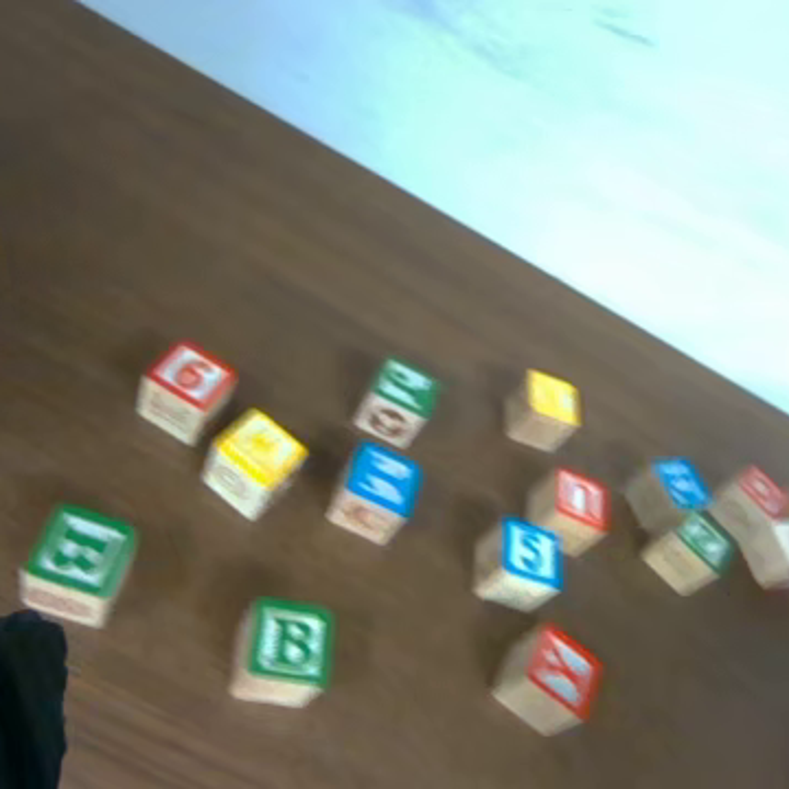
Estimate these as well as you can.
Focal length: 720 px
Quick one: the blue-faced cube at 518,549 or the block at 86,549, which is farther out from the camera? Answer: the blue-faced cube
What's the blue-faced cube at 518,549's width? Give it in mm. Answer: about 42 millimetres
How far are the blue-faced cube at 518,549 and the block at 86,549 from each other? Give it in mm. Answer: about 188 millimetres
